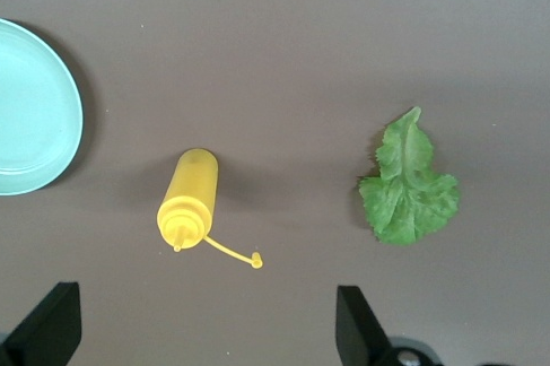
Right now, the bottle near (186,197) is 0.22 m from the gripper tips.
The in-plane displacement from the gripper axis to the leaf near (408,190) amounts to 0.21 m to the right and 0.04 m down.
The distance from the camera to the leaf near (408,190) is 0.52 m.
